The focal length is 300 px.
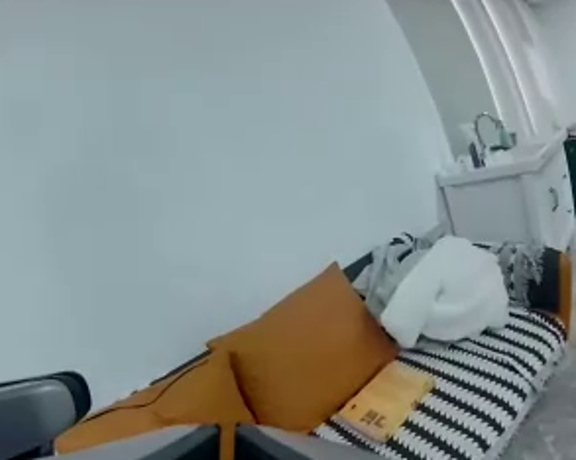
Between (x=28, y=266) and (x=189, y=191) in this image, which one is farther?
(x=189, y=191)

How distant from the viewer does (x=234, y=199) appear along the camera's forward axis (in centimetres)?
98.0

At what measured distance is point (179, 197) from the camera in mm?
888

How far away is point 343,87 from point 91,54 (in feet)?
3.26

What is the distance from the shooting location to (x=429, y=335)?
843mm

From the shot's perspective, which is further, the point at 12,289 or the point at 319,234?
the point at 319,234

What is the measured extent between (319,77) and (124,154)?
854 millimetres

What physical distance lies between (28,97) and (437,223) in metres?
1.79

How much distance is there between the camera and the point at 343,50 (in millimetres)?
1341

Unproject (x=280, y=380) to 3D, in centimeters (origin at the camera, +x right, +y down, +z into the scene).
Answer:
(-1.2, 40.7, 74.9)

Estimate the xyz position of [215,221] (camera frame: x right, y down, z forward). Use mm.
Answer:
(-230, -32, 936)

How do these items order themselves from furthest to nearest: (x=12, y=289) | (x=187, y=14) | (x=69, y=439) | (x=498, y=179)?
(x=498, y=179), (x=187, y=14), (x=12, y=289), (x=69, y=439)

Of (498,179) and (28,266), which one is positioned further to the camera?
(498,179)

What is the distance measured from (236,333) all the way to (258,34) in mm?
1128

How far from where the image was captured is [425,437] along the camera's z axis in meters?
0.60

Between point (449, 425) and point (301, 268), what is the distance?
2.212 ft

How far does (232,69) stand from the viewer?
3.417 feet

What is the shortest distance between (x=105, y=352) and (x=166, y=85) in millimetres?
873

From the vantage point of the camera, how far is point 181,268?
34.02 inches

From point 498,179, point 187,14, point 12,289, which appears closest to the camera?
point 12,289

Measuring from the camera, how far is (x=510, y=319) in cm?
88.1

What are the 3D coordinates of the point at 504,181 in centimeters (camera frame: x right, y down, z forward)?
(101.5, -25.0, 130.9)

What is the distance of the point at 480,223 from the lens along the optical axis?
1.45 m
